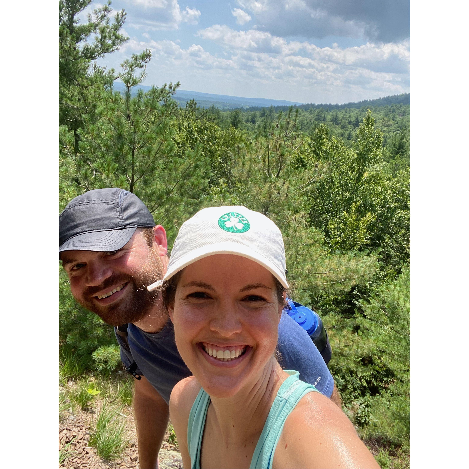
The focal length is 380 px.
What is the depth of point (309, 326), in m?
1.438
